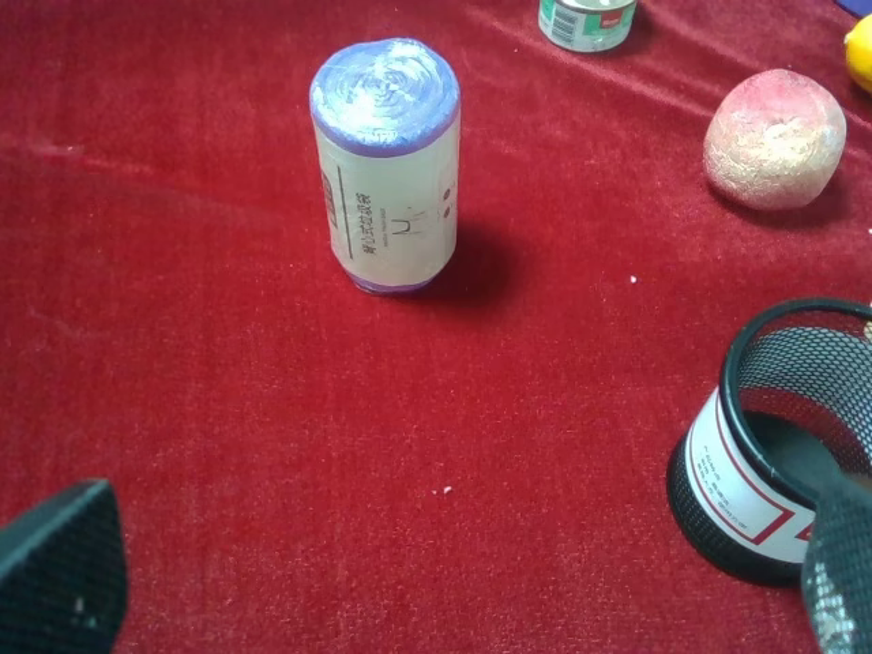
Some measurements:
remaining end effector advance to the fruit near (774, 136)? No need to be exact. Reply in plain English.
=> The fruit near (774, 136): 33 cm.
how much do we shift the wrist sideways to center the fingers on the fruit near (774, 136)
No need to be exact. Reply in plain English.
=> 17 cm right, roughly.
